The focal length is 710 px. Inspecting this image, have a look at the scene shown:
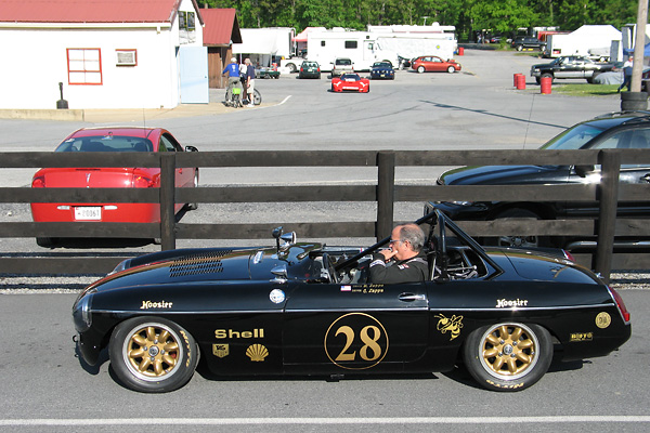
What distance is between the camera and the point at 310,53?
63.5 m

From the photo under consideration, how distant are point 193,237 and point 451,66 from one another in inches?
2305

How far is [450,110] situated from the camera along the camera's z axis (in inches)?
1242

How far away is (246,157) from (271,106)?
2696 centimetres

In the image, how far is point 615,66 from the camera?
47938 mm

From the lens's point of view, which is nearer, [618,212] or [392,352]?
[392,352]

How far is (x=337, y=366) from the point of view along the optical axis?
4.83 m

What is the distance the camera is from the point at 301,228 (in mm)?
7160

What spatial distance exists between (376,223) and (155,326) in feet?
9.91

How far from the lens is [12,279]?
7973mm

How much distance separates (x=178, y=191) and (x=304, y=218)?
3.74 m

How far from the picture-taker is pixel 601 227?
7.09 m

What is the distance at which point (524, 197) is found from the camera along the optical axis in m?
7.21

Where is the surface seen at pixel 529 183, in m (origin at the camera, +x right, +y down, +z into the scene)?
(2.39, -0.39, 8.33)

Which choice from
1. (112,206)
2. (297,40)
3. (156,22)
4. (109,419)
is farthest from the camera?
(297,40)

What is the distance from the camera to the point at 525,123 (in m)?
26.6

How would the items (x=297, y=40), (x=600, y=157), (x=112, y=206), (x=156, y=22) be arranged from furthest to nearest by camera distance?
(x=297, y=40) > (x=156, y=22) > (x=112, y=206) > (x=600, y=157)

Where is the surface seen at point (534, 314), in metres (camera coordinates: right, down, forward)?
(1.43, 0.67, 4.83)

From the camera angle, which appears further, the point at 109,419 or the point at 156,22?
the point at 156,22

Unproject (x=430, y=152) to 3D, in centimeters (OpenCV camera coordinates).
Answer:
(108, -66, 724)

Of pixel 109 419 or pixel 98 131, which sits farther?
pixel 98 131

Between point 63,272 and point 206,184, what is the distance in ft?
23.6

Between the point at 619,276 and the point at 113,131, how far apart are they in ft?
23.1
